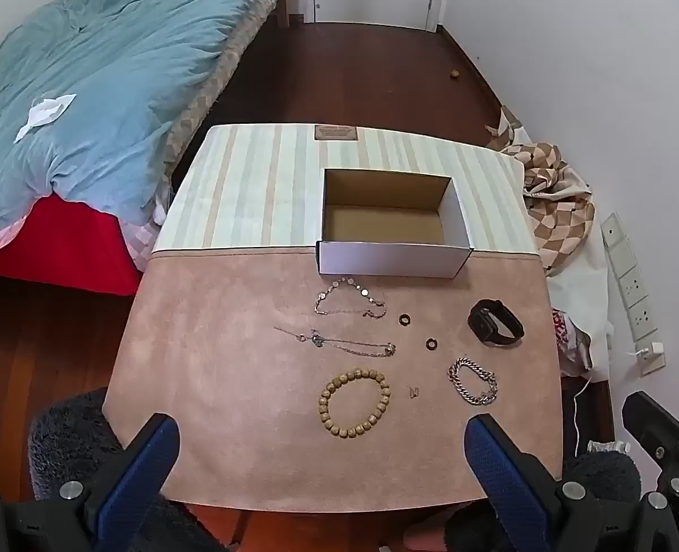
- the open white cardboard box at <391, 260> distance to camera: 41 centimeters.
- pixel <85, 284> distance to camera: 67 centimeters.
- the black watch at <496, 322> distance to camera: 42 centimeters.
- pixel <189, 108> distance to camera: 64 centimeters.
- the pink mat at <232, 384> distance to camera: 36 centimeters.
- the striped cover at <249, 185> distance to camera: 51 centimeters.
